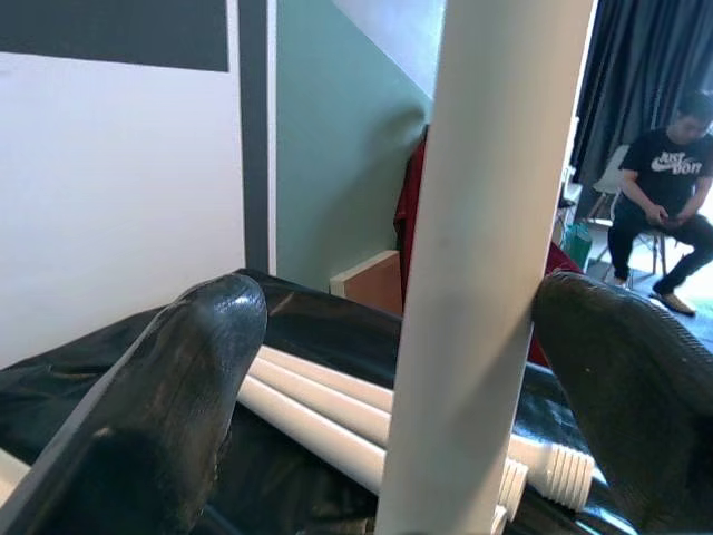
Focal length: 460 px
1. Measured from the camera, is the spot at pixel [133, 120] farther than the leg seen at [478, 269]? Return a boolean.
True
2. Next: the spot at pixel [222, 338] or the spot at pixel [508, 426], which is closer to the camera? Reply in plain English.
Pretty sure it's the spot at pixel [222, 338].
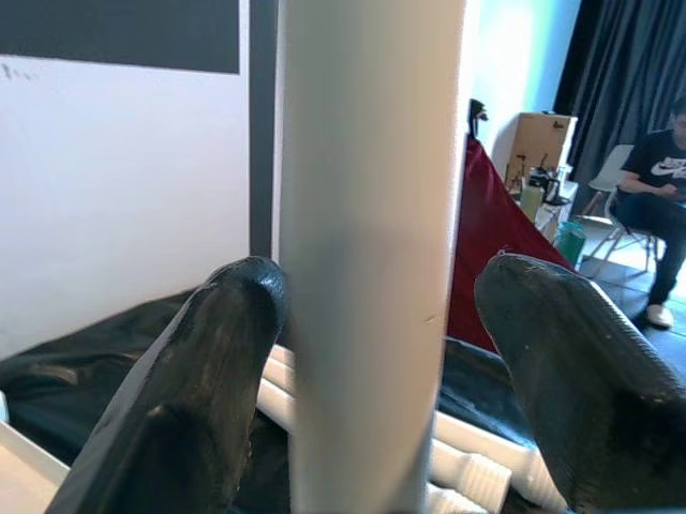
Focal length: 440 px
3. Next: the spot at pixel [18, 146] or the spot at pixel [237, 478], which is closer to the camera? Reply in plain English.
Pretty sure it's the spot at pixel [237, 478].
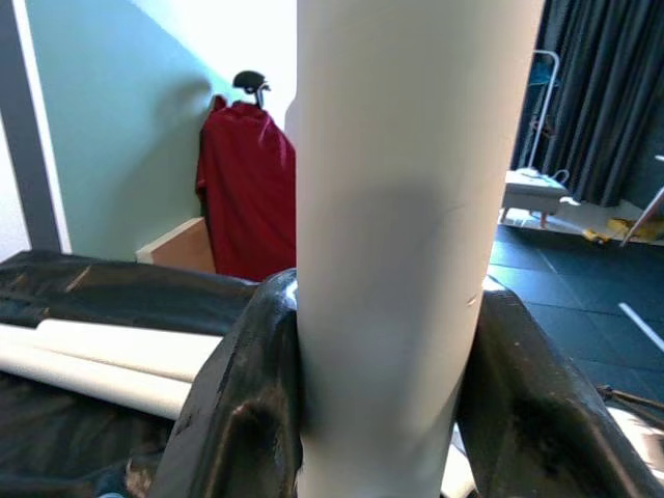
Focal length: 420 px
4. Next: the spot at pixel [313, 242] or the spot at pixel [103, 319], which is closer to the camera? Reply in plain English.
Pretty sure it's the spot at pixel [313, 242].
